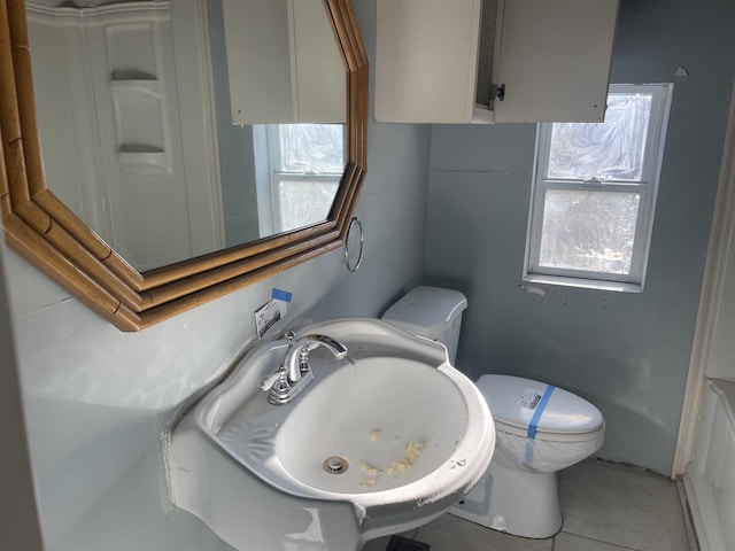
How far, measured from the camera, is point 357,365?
1268mm

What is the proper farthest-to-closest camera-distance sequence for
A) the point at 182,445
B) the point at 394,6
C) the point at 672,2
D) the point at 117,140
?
the point at 672,2 → the point at 394,6 → the point at 182,445 → the point at 117,140

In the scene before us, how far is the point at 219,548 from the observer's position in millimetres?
1118

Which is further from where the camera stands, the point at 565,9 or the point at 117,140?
the point at 565,9

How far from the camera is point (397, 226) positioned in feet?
6.63

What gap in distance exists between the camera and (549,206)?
234 centimetres

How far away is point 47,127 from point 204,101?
1.07 ft

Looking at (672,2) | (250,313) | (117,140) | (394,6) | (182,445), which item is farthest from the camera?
(672,2)

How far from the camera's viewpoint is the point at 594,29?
1.59 metres

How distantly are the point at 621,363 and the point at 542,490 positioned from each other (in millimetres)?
657

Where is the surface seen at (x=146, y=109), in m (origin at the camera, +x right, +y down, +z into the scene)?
(-0.33, -0.25, 0.82)

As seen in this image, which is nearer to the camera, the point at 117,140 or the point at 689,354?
the point at 117,140

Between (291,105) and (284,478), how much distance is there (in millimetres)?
821

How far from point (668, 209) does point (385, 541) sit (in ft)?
5.23

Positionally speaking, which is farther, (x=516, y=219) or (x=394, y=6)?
(x=516, y=219)

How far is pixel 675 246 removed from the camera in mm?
2072

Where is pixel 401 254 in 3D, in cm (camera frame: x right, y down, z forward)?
(13, -8, 212)

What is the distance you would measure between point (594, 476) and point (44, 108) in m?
2.35

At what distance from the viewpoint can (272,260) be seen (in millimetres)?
1135

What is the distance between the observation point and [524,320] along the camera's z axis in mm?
2367

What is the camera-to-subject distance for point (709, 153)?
196 centimetres

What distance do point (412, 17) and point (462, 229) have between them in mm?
1067

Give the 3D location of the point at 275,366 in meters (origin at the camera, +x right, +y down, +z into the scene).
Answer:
(-0.19, 0.19, 1.15)
